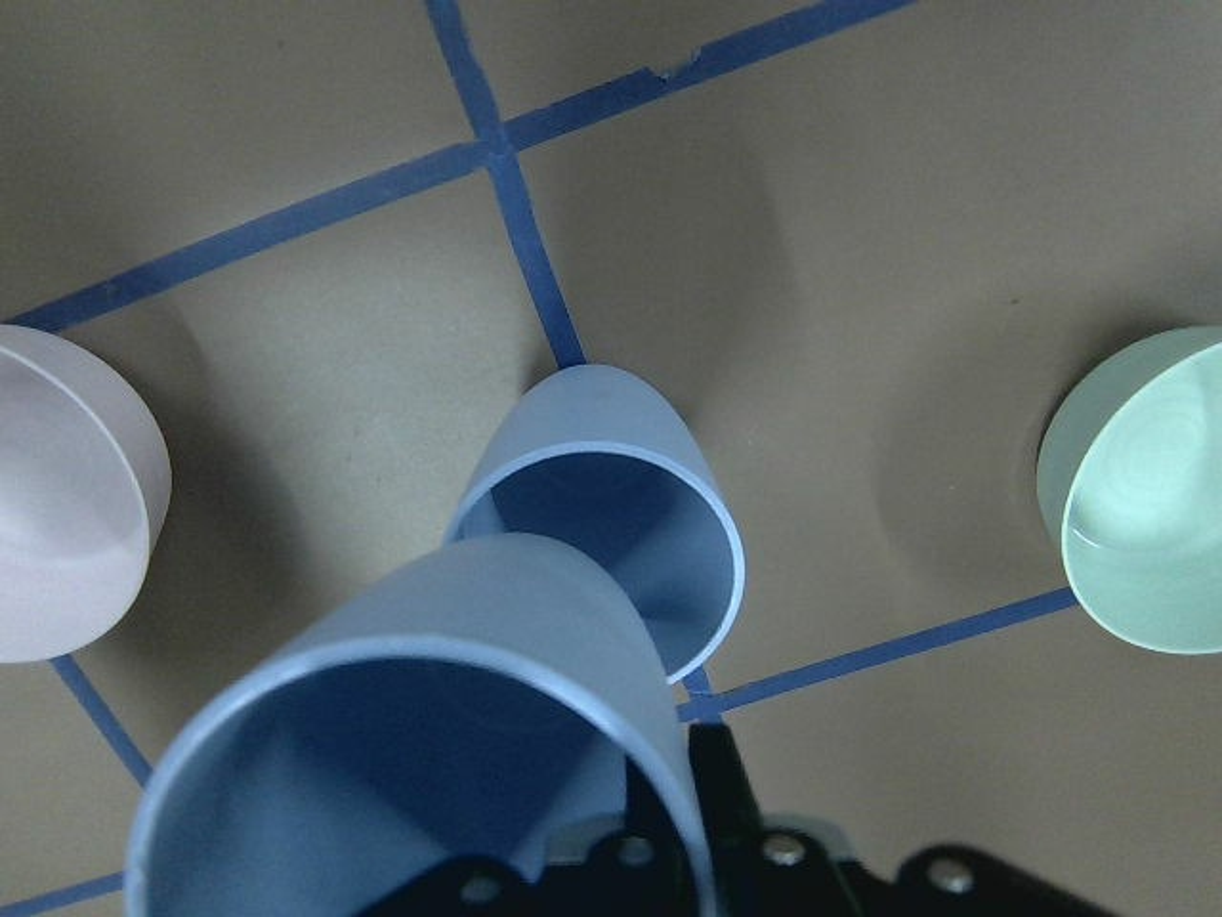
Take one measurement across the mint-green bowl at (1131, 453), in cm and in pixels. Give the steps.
Actual size: about 10.2 cm
Edge pixels: (1129, 346), (1129, 640)
Size in pixels = 640 - 346 = 294 px
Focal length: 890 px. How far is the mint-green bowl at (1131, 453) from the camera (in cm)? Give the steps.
Distance from the camera = focal length * actual size / size in pixels = 890 * 10.2 / 294 = 30.9 cm
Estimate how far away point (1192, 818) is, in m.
0.404
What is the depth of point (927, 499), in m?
0.335
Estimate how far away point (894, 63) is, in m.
0.275
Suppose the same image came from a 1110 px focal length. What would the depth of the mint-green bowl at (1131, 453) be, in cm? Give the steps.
Distance from the camera = focal length * actual size / size in pixels = 1110 * 10.2 / 294 = 38.5 cm
